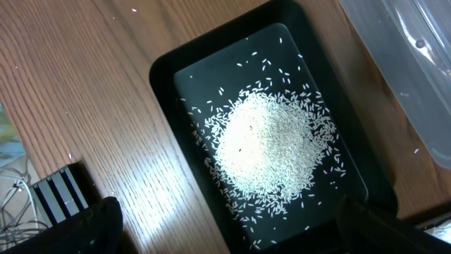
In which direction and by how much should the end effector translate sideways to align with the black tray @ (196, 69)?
Left 3.9 centimeters
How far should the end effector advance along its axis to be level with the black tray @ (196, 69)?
22.0 centimeters
